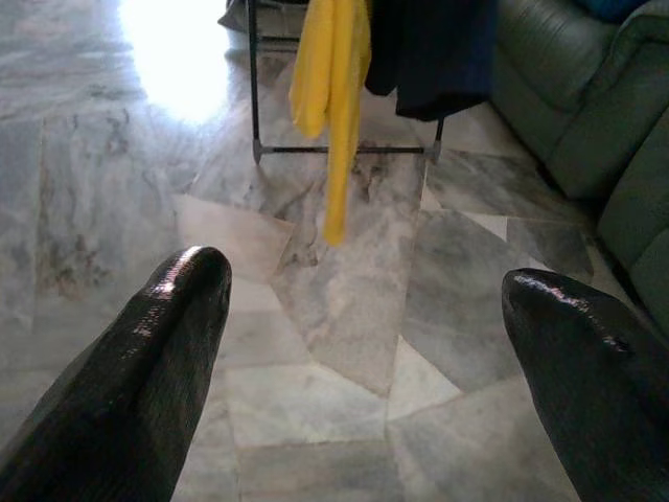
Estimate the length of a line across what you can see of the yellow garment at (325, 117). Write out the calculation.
Real size ≈ 10.6 cm
Edges: (292, 113), (359, 123)
Size in the image = √((359 - 292)² + (123 - 113)²) = 68 px
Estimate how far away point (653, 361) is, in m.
0.063
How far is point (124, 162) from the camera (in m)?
1.181
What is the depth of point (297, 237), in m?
1.073
